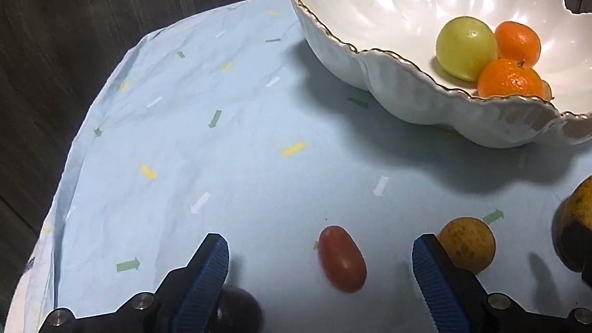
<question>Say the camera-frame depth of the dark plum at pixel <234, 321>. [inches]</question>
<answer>4.1 in.</answer>
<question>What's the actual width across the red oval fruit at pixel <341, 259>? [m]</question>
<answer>0.018 m.</answer>
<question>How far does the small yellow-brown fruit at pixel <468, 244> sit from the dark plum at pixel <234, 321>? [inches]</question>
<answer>3.9 in.</answer>
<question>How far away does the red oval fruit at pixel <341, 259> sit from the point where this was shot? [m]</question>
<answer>0.128 m.</answer>
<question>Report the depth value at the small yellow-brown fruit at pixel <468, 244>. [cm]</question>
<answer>12.1 cm.</answer>
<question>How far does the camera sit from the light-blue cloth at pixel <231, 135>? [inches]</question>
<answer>7.7 in.</answer>
